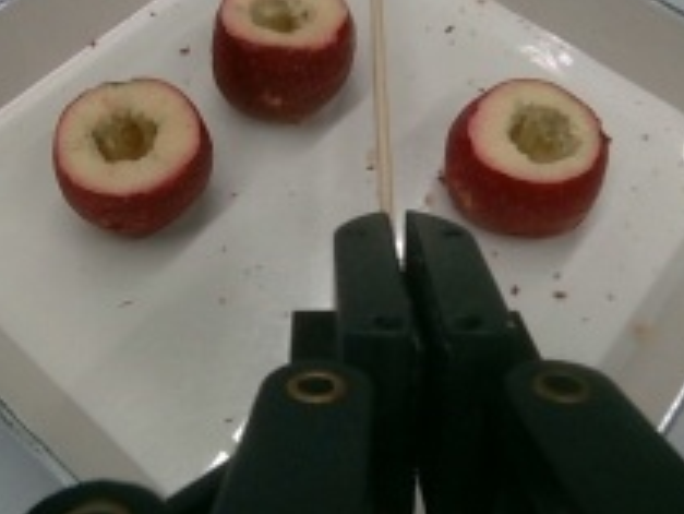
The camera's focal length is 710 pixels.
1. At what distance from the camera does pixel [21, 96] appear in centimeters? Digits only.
15.4
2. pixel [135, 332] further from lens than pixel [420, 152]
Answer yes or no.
no
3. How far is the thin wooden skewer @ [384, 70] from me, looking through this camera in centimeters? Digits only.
16.2
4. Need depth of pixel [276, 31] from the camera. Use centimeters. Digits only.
14.7
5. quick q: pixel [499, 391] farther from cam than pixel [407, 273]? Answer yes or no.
no
